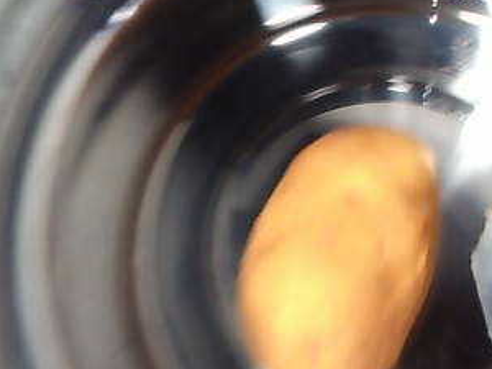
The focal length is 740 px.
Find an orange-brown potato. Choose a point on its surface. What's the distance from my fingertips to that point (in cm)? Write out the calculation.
Where the fingertips would meet: pixel (219, 237), depth: about 13.4 cm
Orange-brown potato: pixel (338, 263), depth: about 22.5 cm
Ahead = object depth - fingertip depth = 22.5 - 13.4 = 9.1 cm
Right of the fingertips: about 3.6 cm
Down from the fingertips: about 2.5 cm
Straight-line distance = sqrt(ahead^2 + right^2 + down^2) = sqrt(9.1^2 + 3.6^2 + 2.5^2) = 10.1 cm
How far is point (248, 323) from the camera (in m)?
0.246
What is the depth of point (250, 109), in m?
0.310
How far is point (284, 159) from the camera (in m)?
0.318
